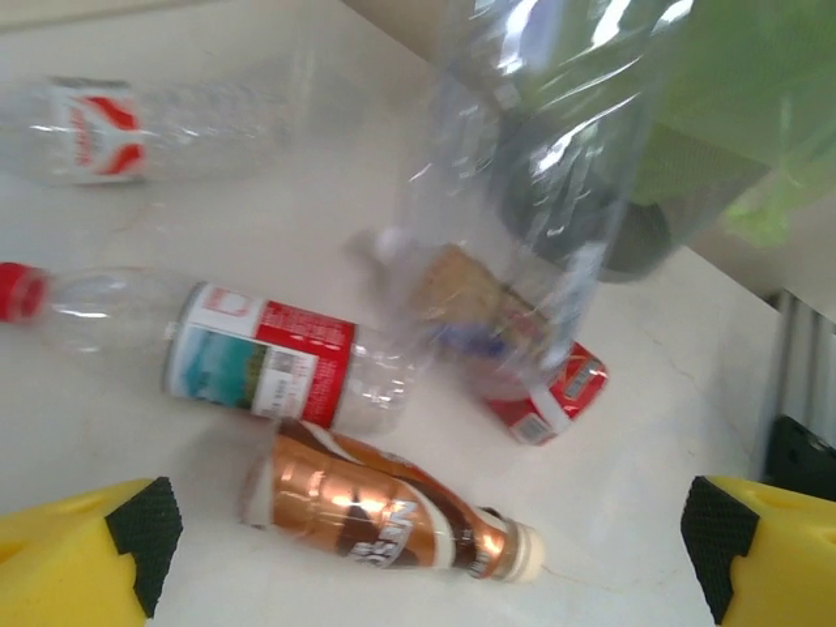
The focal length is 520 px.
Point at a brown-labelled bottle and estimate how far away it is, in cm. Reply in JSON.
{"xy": [379, 503], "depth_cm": 23.9}
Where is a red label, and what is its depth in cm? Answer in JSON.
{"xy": [248, 353], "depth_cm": 26.7}
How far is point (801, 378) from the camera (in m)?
0.51
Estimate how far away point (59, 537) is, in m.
0.07
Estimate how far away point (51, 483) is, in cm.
25.2
